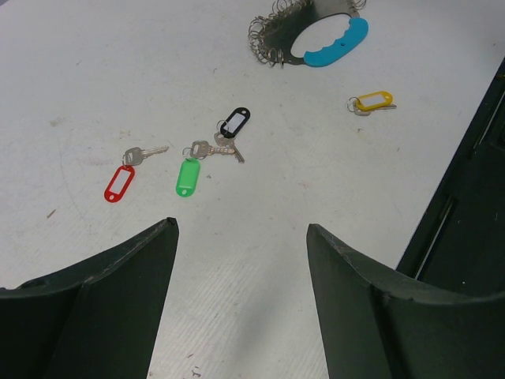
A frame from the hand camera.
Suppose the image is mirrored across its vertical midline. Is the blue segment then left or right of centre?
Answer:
Left.
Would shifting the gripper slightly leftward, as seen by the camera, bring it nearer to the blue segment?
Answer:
No.
